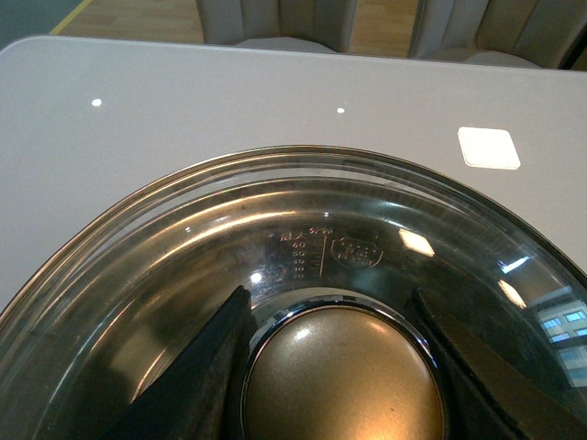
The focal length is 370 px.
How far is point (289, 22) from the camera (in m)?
1.15
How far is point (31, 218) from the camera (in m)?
0.36
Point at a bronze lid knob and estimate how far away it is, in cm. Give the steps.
Location: (344, 379)
Opposite edges: (251, 374), (432, 374)
Apparent span = 432 − 251 = 181 px
True span ≈ 3.9 cm
Depth = focal length × true span ÷ apparent span = 370 × 3.9 ÷ 181 = 8.0 cm
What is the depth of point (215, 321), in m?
0.08
